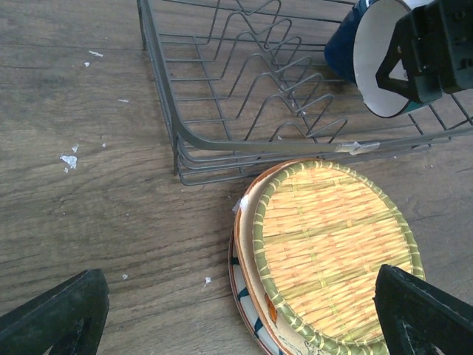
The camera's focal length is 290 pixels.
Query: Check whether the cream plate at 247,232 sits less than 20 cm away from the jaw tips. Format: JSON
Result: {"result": true}
